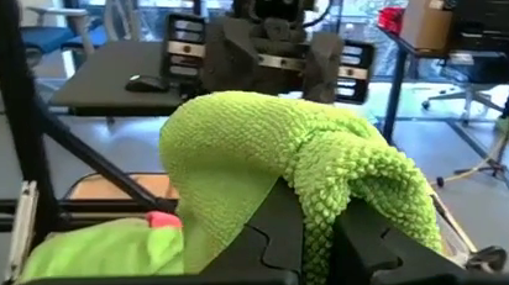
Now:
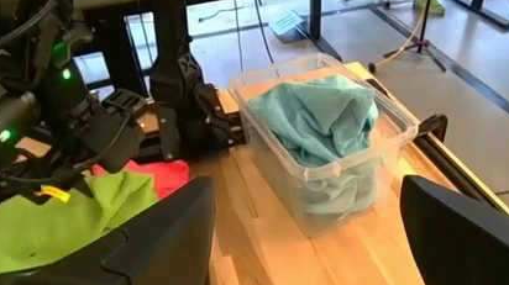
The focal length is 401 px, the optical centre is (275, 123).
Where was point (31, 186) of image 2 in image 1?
moved
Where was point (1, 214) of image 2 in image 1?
[66, 242]
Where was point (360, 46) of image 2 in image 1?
[431, 157]
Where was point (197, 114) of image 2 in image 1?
moved
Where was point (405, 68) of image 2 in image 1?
[476, 189]
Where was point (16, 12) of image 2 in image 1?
moved
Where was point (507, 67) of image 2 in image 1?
out of view
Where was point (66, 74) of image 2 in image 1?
moved
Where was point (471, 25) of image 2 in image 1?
out of view
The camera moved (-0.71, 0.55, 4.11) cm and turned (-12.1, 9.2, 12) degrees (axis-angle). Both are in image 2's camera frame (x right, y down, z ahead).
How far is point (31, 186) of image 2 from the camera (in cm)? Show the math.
In image 1: it moved, so can't triangulate
Estimated depth ≈ 41.6 cm
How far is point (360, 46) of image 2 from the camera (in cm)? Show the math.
In image 1: (431, 157)
Lens distortion: small
Corrected for the turn = (431, 157) rotated by (12.1, -9.2, -12) degrees = (357, 47)
Disparity in x = 357 − 360 = -3 px, too small to triangulate
Estimated depth ≈ 285.1 cm
